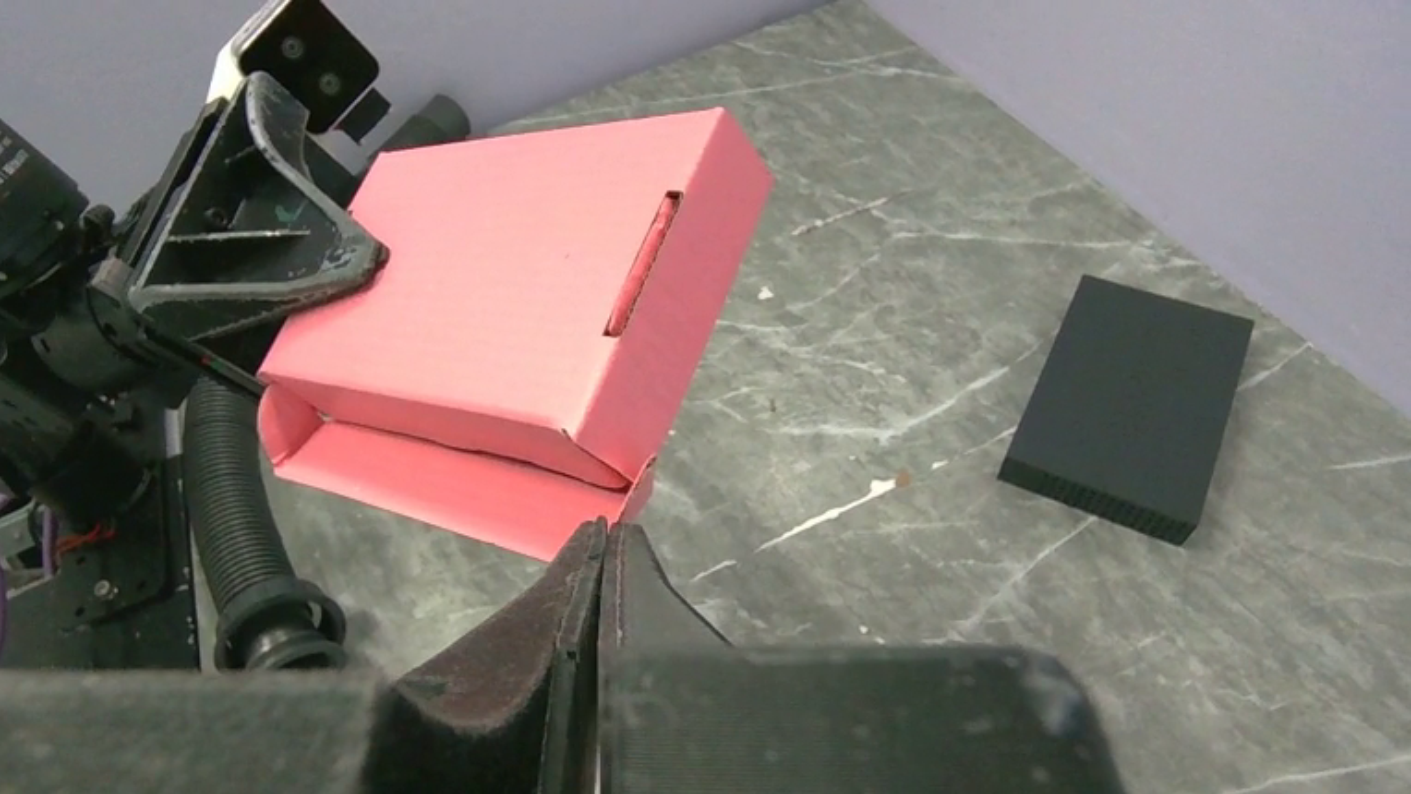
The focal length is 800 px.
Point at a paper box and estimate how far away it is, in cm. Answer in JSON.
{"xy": [473, 401], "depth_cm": 16.9}
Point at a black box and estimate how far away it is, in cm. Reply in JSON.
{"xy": [1114, 447], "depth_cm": 44.8}
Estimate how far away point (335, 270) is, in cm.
21.5
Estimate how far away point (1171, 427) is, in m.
0.449
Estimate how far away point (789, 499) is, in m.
0.488
